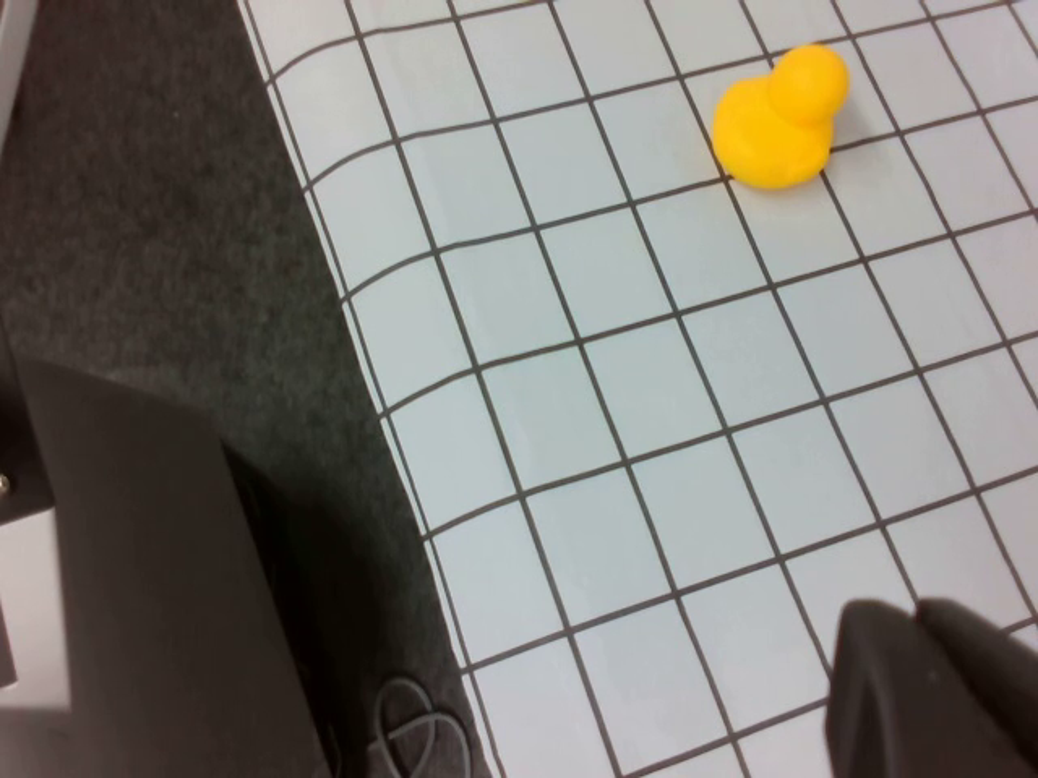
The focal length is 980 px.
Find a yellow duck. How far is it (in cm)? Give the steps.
Pixel: (772, 120)
Edges: (724, 96), (832, 129)
Size in the image = √((832 − 724)² + (129 − 96)²) = 113 px
Physical size ≈ 4.4 cm
Depth = focal length × physical size / size in the image = 980 × 4.4 / 113 = 38.2 cm
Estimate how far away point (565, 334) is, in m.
0.367
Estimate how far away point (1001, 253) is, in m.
0.400
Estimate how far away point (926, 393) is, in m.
0.377
